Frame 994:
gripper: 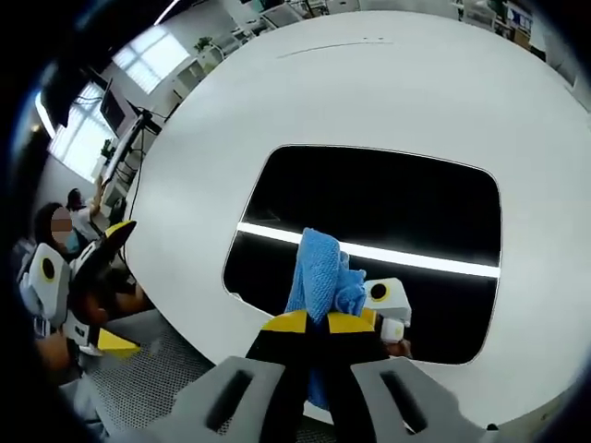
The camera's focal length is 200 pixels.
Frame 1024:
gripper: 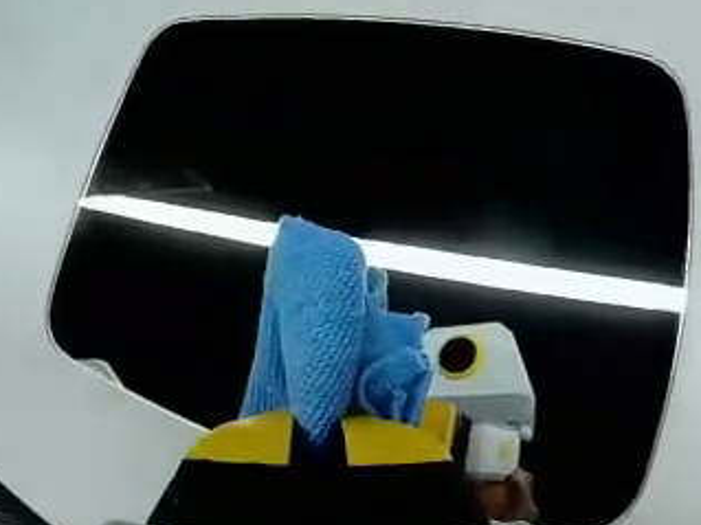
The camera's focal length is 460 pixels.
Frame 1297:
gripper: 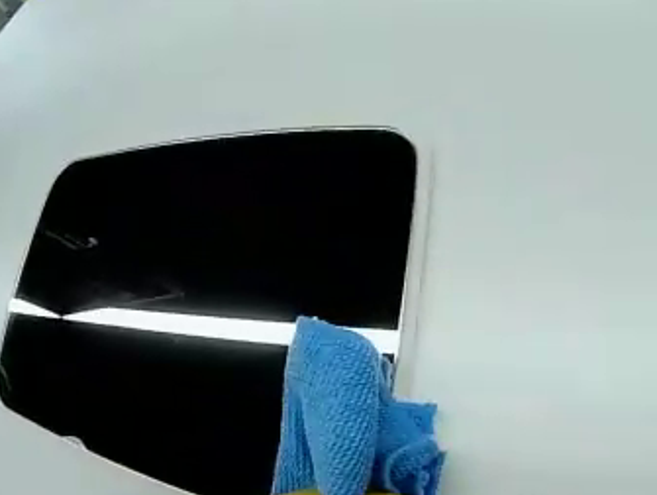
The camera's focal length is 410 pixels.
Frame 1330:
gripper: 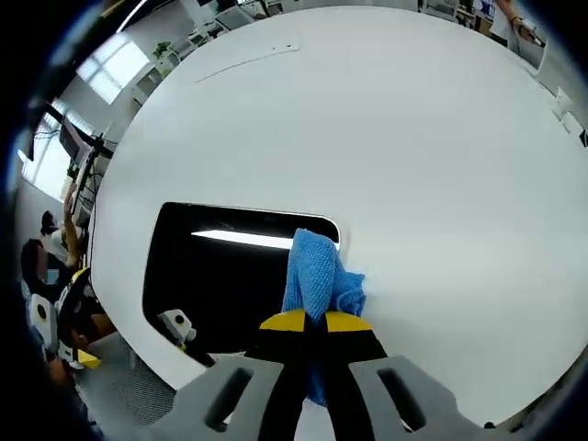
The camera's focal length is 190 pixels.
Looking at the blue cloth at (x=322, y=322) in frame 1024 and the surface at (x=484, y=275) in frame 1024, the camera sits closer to the blue cloth at (x=322, y=322) in frame 1024.
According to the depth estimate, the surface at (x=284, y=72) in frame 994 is 11.0 in from the camera.
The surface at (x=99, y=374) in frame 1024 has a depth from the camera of 6.0 in.
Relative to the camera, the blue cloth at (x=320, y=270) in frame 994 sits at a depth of 4.1 in.
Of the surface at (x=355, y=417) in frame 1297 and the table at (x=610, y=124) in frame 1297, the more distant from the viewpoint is the table at (x=610, y=124) in frame 1297.
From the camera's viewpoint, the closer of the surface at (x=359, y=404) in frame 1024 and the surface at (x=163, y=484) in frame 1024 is the surface at (x=359, y=404) in frame 1024.
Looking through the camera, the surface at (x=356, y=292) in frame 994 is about 4.1 in away.
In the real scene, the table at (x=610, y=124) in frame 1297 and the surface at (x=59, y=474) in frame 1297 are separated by 11.8 in, point to point.
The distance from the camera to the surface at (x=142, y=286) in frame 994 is 8.9 in.
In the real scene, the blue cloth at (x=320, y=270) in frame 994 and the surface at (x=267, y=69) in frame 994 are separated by 16.9 in, point to point.
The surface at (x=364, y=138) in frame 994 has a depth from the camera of 6.7 in.
